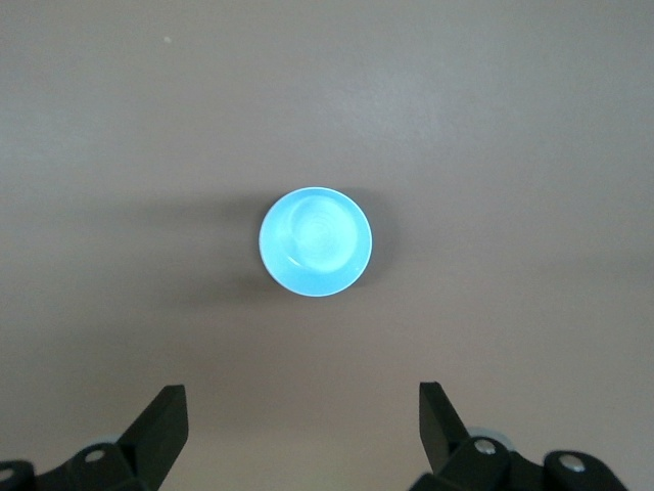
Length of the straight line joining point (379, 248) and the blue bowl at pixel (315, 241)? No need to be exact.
~76 millimeters

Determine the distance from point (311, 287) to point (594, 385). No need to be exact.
~390 millimeters

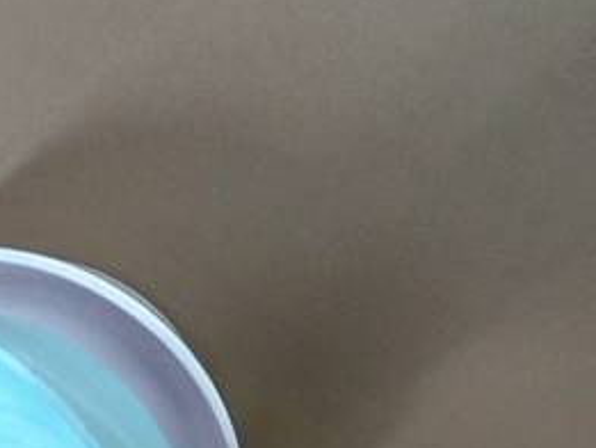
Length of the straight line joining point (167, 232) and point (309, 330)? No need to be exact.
~46 millimeters

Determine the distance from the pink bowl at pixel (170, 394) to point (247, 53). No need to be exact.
~88 millimeters

